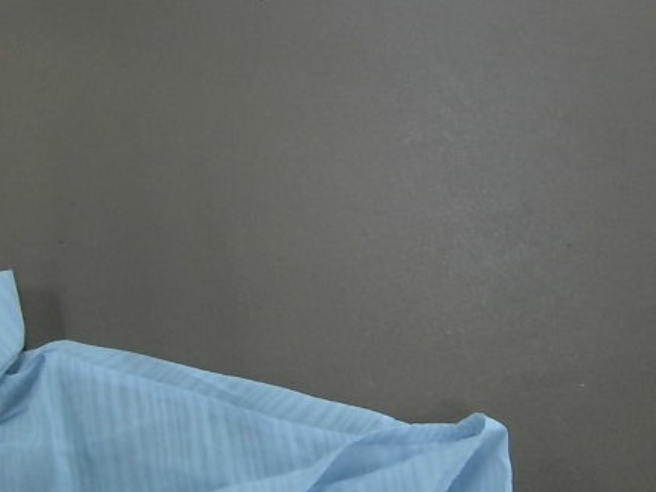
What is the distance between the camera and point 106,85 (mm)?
Point 106,85 sits about 377 millimetres away.
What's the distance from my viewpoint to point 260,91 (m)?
It's 0.364 metres away.
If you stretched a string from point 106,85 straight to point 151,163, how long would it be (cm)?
Somewhere around 6.2 centimetres.
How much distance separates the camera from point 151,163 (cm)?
Its depth is about 34.9 centimetres.
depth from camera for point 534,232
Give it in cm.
Roughly 30.6 centimetres.
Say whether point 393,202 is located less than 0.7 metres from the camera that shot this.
Yes
